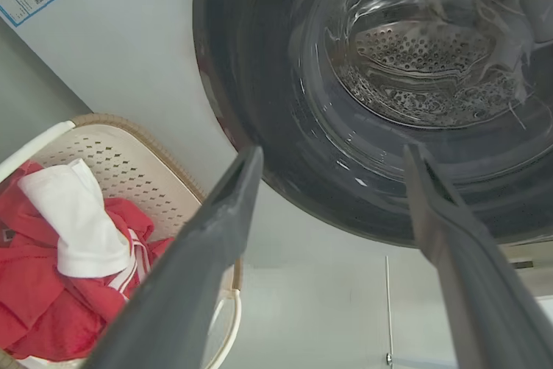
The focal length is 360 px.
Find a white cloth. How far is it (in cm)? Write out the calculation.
Location: (59, 188)
Edges: (54, 165), (105, 276)
Size in the image = √((105 - 54)² + (276 - 165)²) = 122 px
True size ≈ 13.1 cm
Depth = focal length × true size / size in the image = 360 × 13.1 / 122 = 38.7 cm
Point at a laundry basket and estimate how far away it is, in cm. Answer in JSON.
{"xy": [141, 175], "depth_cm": 44.7}
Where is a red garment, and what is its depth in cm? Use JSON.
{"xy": [40, 311], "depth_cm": 33.9}
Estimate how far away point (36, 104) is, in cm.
46.3
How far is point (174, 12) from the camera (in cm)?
35.0
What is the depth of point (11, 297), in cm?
32.8
